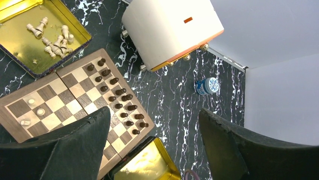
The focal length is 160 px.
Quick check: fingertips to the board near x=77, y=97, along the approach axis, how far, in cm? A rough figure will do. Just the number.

17

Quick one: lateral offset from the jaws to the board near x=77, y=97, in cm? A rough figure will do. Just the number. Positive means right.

-20

